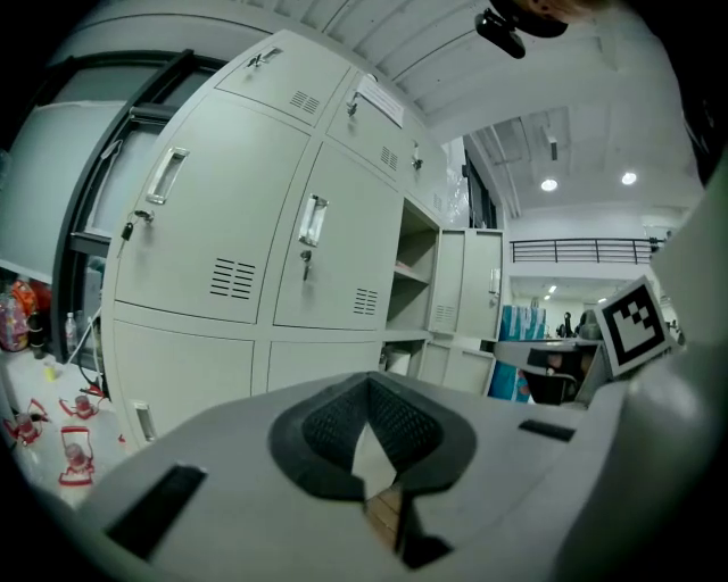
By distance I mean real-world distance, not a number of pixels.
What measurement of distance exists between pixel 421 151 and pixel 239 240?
2.390 ft

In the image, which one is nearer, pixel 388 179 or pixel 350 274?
pixel 350 274

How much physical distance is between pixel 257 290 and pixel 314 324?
0.428ft

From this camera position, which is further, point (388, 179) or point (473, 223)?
point (473, 223)

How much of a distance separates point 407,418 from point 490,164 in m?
5.83

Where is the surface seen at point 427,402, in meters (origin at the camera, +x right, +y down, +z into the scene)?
(0.029, 0.054, 0.070)

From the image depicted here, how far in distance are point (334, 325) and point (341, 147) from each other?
43.9 centimetres

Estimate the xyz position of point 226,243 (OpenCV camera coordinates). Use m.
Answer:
(-0.230, -0.076, 0.236)

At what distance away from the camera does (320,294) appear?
0.35m

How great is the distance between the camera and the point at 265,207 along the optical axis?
10.63 inches

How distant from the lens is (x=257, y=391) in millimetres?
269

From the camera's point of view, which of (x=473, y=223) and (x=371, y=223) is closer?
(x=371, y=223)

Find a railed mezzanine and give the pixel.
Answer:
(580, 248)

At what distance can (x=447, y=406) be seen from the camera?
0.217ft

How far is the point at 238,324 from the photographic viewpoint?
0.828 feet

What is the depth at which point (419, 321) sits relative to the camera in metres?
0.71

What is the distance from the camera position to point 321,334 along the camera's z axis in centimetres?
35.3

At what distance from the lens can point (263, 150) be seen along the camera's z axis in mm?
250
